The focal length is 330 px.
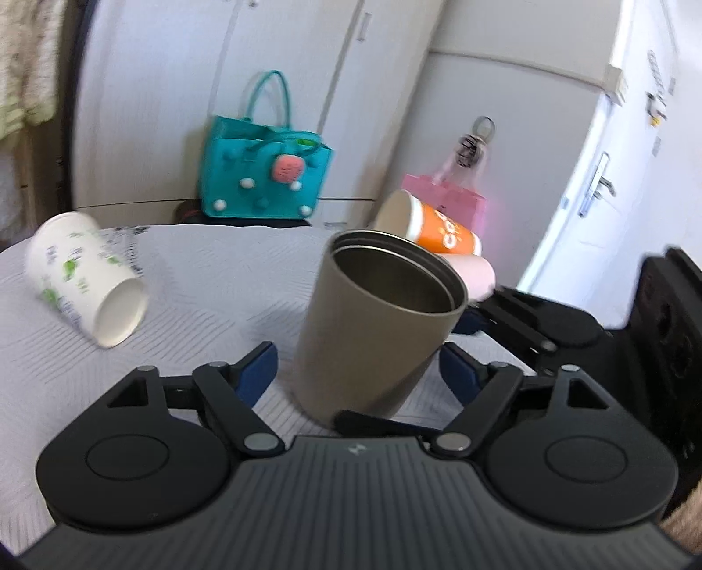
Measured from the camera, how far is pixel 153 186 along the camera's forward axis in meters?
0.709

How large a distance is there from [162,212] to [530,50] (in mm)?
1170

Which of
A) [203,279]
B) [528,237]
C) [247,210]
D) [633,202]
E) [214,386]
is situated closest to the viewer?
[214,386]

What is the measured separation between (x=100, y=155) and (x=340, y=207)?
2.721 ft

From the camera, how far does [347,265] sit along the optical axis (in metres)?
0.178

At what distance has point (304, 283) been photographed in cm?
31.0

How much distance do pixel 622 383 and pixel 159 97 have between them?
0.898 meters

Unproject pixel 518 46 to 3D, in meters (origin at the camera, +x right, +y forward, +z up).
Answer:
(0.506, 0.745, 0.702)

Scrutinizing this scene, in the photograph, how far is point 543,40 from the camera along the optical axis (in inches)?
26.41

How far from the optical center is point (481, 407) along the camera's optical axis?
0.072m

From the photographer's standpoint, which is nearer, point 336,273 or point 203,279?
point 336,273

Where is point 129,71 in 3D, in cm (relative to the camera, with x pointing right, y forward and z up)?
(-51.7, 50.5, 45.6)

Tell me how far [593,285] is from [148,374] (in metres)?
1.584

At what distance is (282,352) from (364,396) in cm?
8.8

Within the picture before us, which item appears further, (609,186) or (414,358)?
(609,186)

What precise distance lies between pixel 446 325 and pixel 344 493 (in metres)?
0.104

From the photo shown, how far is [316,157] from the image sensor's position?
0.739 metres

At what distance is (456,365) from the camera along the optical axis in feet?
0.414

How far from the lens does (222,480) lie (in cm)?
4.7

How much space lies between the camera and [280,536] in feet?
0.117

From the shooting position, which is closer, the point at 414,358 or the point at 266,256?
the point at 414,358

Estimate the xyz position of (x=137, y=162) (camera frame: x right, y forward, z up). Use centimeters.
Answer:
(-53.9, 64.7, 27.0)

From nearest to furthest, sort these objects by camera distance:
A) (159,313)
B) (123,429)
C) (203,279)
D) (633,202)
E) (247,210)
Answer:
1. (123,429)
2. (159,313)
3. (203,279)
4. (247,210)
5. (633,202)
